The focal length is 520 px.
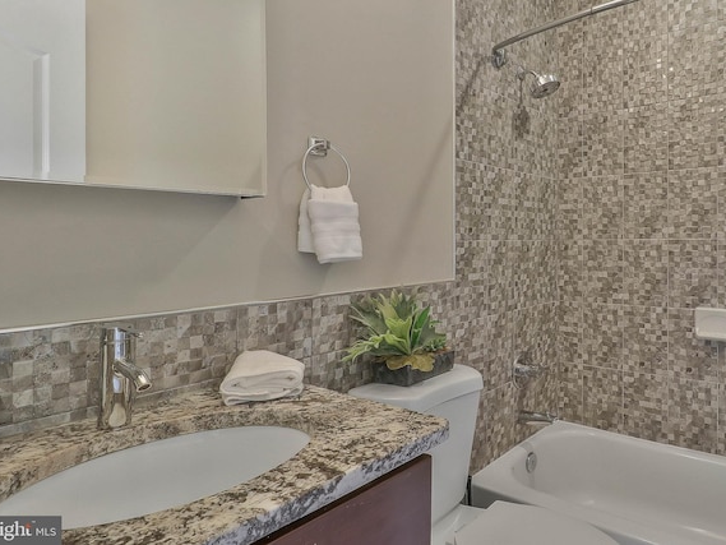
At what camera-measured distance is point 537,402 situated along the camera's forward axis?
2.30 meters

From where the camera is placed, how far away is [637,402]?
2.21m

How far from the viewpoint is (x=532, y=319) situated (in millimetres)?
2258

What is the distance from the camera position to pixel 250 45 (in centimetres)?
118

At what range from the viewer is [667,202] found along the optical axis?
2102 mm

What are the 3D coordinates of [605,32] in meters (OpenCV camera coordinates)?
(1.07, -1.06, 2.27)

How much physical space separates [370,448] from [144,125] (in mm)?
748

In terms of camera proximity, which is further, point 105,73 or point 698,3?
point 698,3

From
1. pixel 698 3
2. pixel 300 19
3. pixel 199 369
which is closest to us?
pixel 199 369

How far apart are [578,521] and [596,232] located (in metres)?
1.33

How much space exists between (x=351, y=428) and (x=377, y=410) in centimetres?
10

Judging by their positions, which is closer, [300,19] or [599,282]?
[300,19]

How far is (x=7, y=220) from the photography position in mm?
874

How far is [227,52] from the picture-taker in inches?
45.5

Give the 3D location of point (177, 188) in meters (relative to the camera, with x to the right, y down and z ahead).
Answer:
(-0.37, -0.17, 1.05)

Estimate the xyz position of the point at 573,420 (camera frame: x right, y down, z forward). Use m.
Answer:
(0.99, 0.69, 2.40)

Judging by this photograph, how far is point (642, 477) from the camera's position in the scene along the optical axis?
207 cm

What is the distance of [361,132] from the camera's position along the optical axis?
150 cm

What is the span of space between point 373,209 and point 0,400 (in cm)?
99

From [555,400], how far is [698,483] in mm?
642

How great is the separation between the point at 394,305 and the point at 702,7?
1.79m

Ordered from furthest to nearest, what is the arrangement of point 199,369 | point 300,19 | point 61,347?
1. point 300,19
2. point 199,369
3. point 61,347
